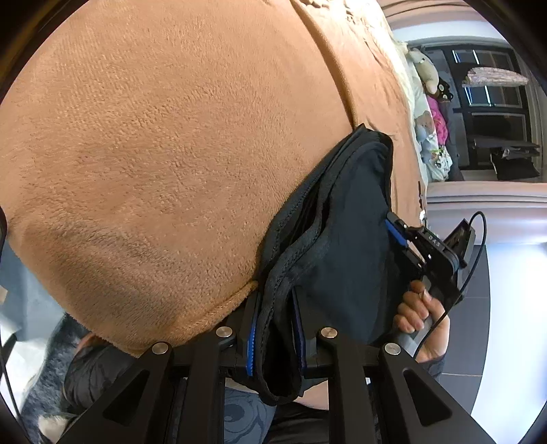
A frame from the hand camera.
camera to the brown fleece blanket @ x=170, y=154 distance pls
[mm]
82
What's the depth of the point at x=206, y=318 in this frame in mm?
91
